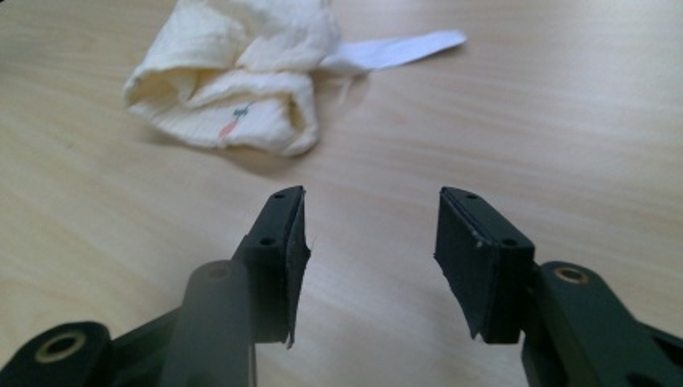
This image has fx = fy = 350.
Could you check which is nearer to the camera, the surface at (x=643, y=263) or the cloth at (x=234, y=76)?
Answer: surface at (x=643, y=263)
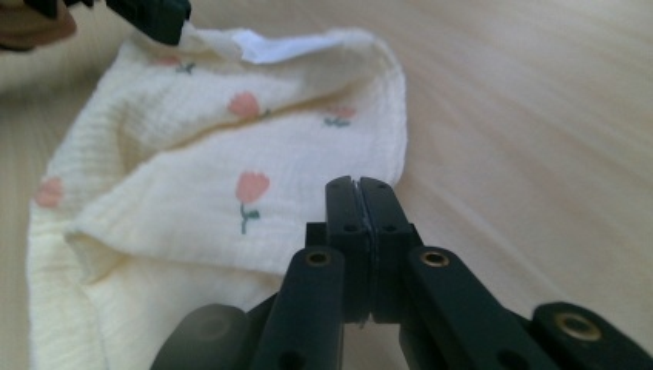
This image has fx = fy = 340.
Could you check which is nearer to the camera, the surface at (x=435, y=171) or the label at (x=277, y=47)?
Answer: surface at (x=435, y=171)
